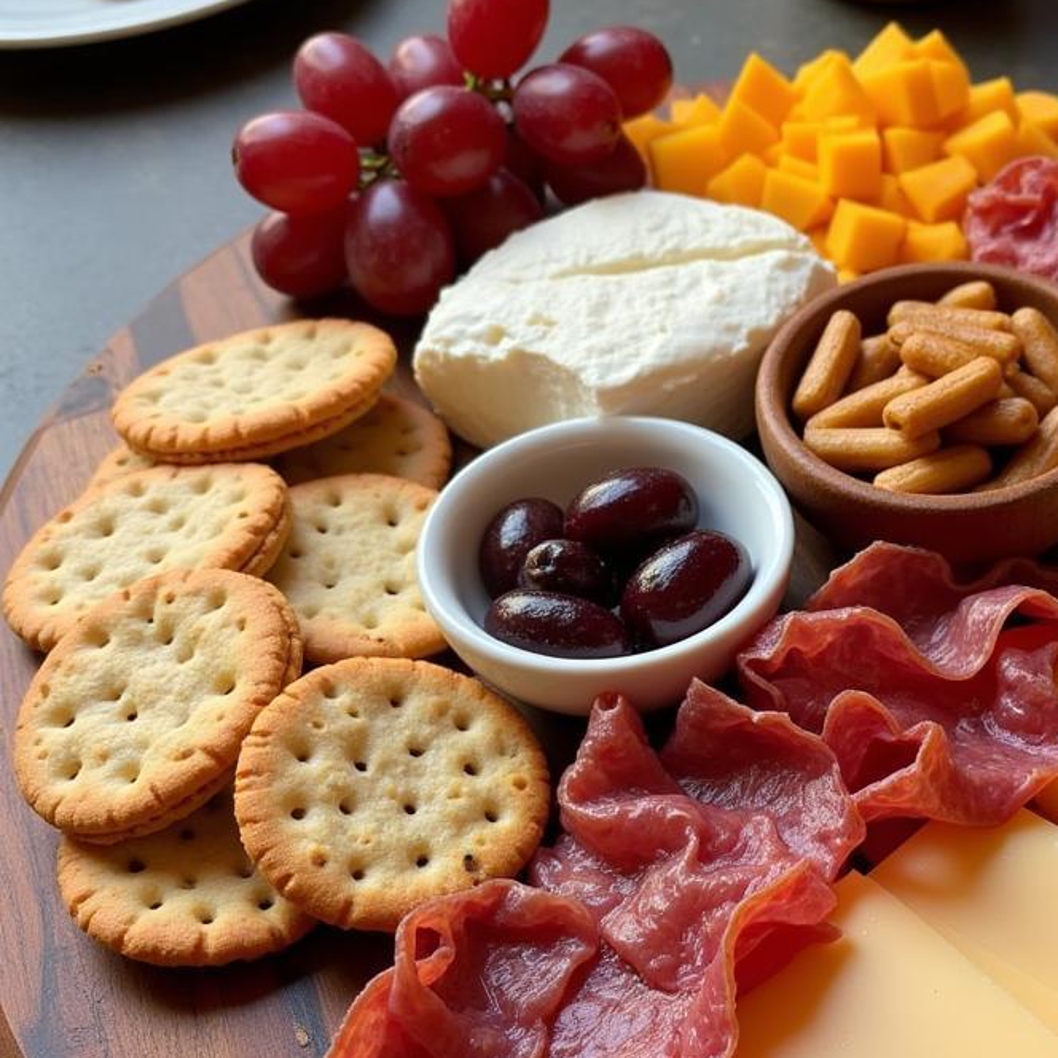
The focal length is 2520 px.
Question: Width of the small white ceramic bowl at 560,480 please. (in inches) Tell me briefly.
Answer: Looks like 3.4 inches.

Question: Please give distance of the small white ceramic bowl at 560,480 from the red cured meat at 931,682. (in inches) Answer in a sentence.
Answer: The distance is about 4.1 inches.

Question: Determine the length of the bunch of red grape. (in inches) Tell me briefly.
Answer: 4.7 inches, roughly.

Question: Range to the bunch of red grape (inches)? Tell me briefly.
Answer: 25.5 inches, roughly.

